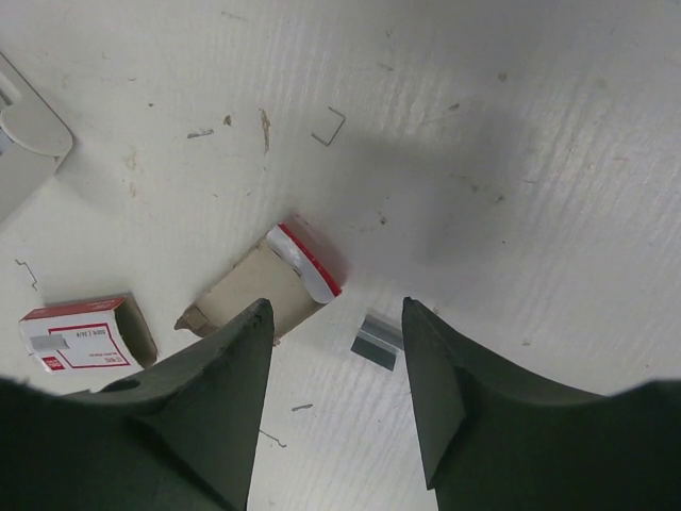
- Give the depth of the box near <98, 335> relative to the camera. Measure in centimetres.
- Around 20.5cm
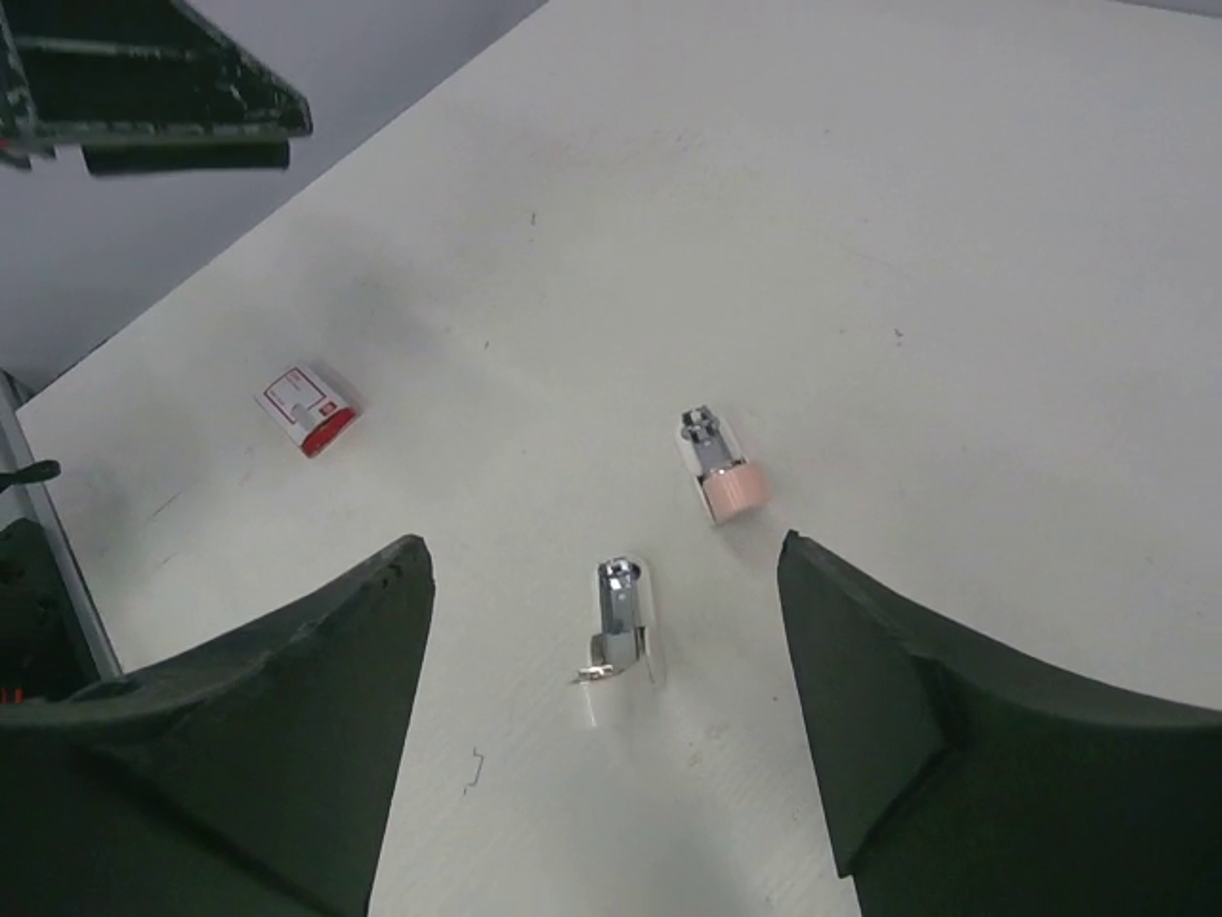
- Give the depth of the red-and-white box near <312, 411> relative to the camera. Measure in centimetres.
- Around 44.7cm
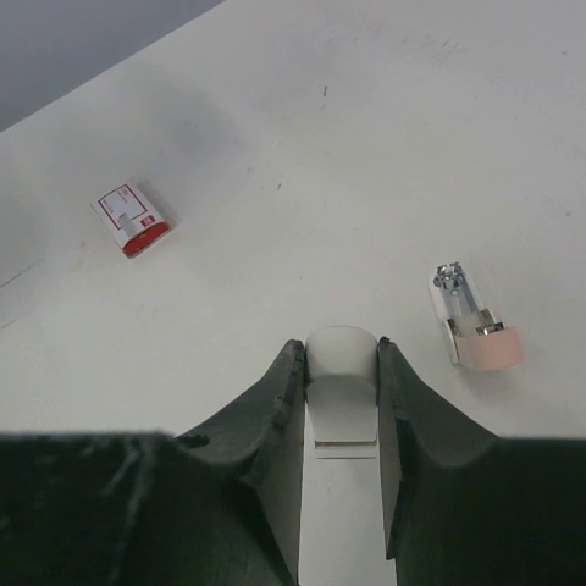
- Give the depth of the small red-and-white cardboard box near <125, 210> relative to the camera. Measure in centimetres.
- Around 36.7cm
